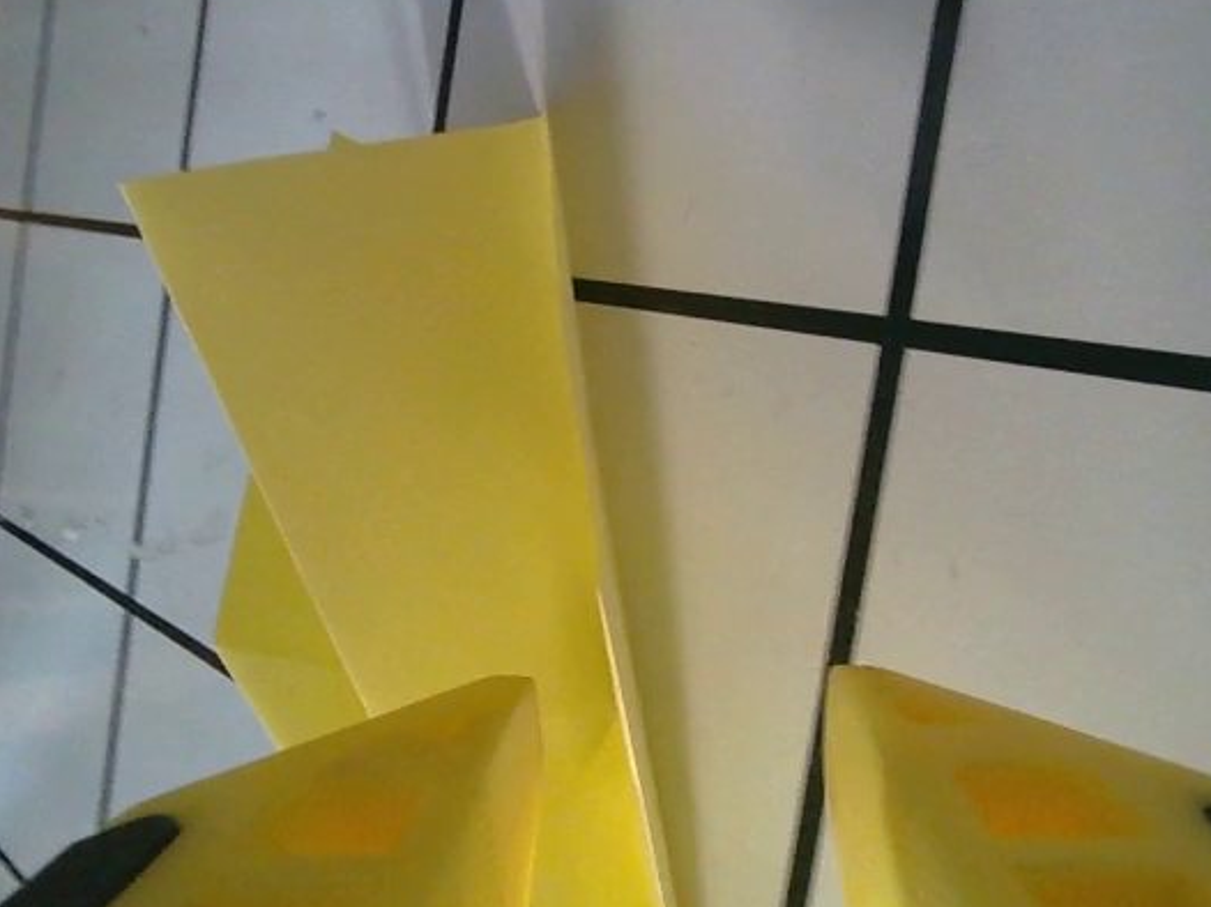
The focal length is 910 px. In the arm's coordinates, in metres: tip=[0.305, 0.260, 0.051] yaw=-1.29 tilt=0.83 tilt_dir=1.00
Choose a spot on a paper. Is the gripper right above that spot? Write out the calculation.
Paper: at (374, 293)
Where the gripper would land: (850, 661)
Offset right in the image ≈ -0.046 m
Offset up in the image ≈ 0.051 m
Image right, in the arm's axes = (cos(yaw), sin(yaw)) = (cos(-1.29), sin(-1.29)) = (0.277, -0.961)
Image up, in the arm's axes = (-sin(yaw), cos(yaw)) = (0.961, 0.277)
Move = offset right · image right + offset up · image up = -0.046 · (0.277, -0.961) + 0.051 · (0.961, 0.277) = (0.036, 0.058) m
Target = tip + move = (0.305, 0.260) + (0.036, 0.058) = (0.341, 0.318) m
Distance to move = √(0.036² + 0.058²) = 0.068 m
Lined up (within 0.02 m)? 0.068 ≥ 0.02, so no
